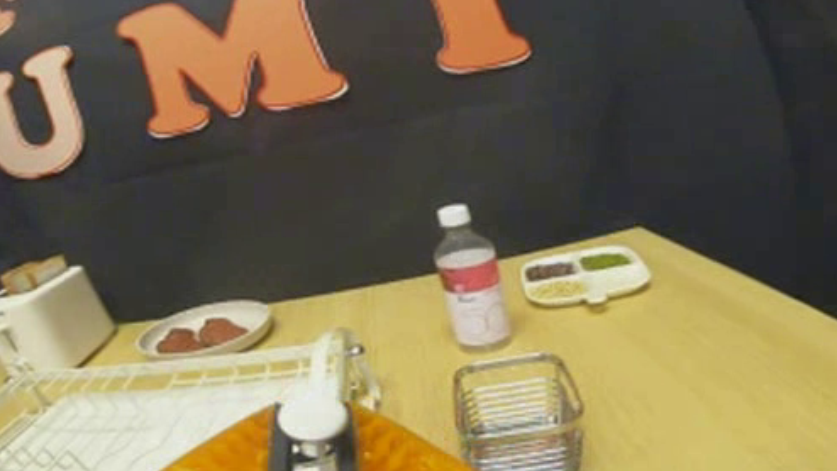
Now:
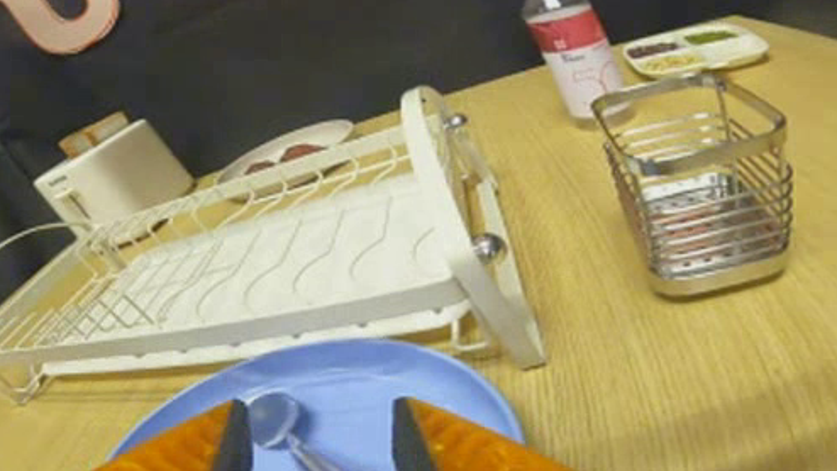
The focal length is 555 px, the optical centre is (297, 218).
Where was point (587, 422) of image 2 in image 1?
out of view
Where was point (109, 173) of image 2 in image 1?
[42, 314]
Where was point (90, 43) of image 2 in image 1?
[46, 173]
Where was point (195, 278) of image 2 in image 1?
[117, 432]
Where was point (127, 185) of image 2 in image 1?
[56, 327]
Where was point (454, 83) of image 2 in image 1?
[368, 278]
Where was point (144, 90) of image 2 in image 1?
[86, 230]
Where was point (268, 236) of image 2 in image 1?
[182, 408]
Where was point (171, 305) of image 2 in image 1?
[99, 454]
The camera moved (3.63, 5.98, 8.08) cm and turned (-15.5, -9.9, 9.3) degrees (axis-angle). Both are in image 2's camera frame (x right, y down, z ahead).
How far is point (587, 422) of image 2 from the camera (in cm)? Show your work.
Match in image 1: out of view, so can't triangulate
Estimated depth ≈ 21.6 cm
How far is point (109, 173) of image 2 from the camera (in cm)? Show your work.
Match in image 1: (42, 314)
Lens distortion: too large to triangulate
Estimated depth ≈ 69.1 cm
